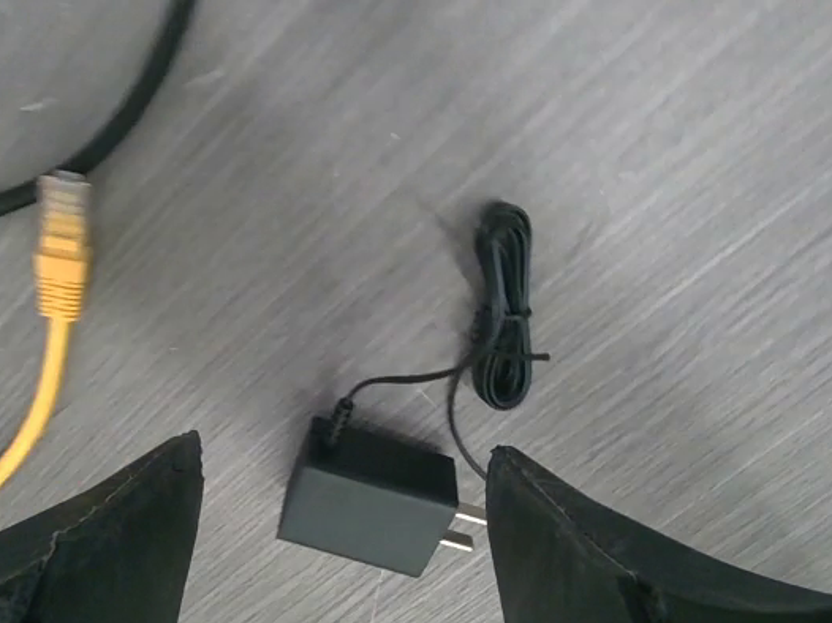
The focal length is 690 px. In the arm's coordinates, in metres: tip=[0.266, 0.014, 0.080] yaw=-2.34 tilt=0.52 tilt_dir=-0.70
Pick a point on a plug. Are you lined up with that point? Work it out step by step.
Plug: pixel (372, 506)
Spot straight below the gripper: (350, 354)
Offset right in the image ~ 0.009 m
Offset up in the image ~ -0.039 m
Image right, in the arm's axes = (cos(yaw), sin(yaw)) = (cos(-2.34), sin(-2.34)) = (-0.696, -0.718)
Image up, in the arm's axes = (-sin(yaw), cos(yaw)) = (0.718, -0.696)
Move = offset right * image right + offset up * image up = 0.009 * (-0.696, -0.718) + (-0.039) * (0.718, -0.696) = (-0.034, 0.021) m
New position = tip + move = (0.266, 0.014) + (-0.034, 0.021) = (0.232, 0.035) m
Length of the move = sqrt((-0.034)**2 + 0.021**2) = 0.040 m
Lined up (within 0.02 m)? 0.040 >= 0.02, so no
